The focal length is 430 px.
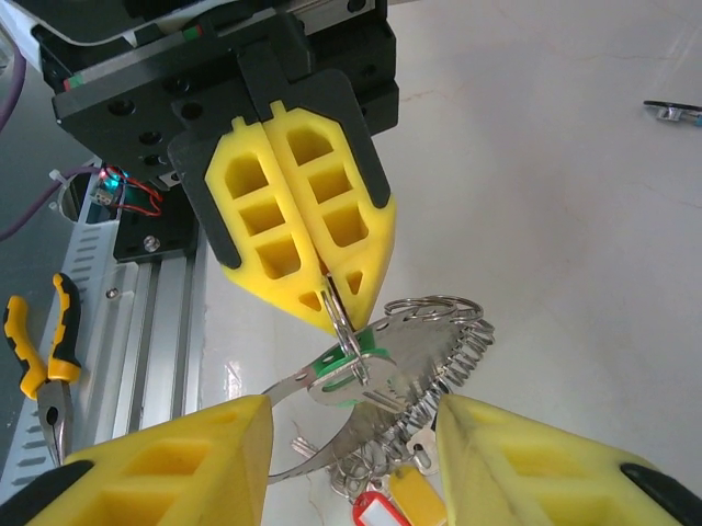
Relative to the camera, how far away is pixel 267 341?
312mm

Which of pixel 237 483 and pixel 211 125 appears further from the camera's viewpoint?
pixel 211 125

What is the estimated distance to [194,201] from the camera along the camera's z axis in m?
0.12

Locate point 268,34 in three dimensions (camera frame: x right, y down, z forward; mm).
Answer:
(-22, -62, 117)

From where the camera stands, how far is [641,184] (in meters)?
0.36

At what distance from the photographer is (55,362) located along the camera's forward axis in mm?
296

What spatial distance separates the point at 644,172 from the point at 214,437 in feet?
1.35

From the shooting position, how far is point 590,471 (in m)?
0.06

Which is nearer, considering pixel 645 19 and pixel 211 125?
pixel 211 125

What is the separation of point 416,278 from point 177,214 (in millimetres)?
215

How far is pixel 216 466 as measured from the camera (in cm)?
6.3

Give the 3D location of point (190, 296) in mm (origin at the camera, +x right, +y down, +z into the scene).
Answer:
(-126, 27, 341)

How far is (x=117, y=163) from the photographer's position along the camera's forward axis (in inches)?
5.31

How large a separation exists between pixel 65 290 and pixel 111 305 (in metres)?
0.03

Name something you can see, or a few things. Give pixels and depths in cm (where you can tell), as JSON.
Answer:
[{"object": "green-headed key", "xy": [332, 369], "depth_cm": 12.4}, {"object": "coiled keyring", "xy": [459, 349]}]

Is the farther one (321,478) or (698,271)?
(698,271)

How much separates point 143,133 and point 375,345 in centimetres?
9.5

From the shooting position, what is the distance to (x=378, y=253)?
0.389 ft
